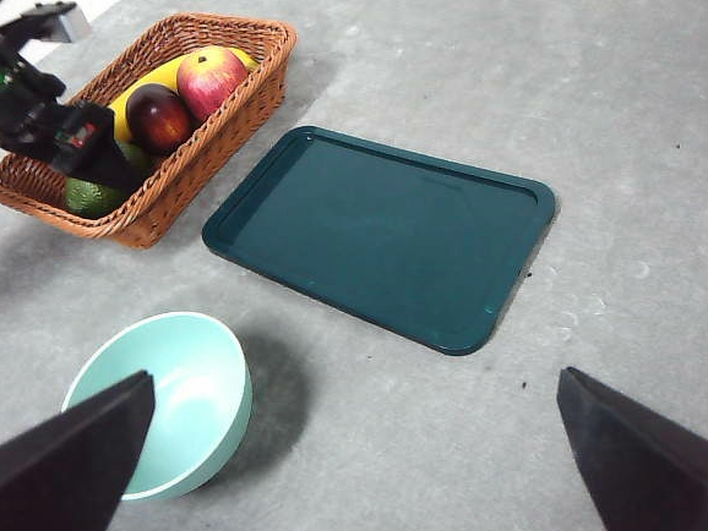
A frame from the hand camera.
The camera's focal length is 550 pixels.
Tell me: does a rightward step of the gripper take it away from the dark tray at (384, 233)?
Answer: No.
In the wrist camera image, does the dark tray at (384, 233) need to be moved right or left to be at the avocado at (93, 196)?
Answer: Left.
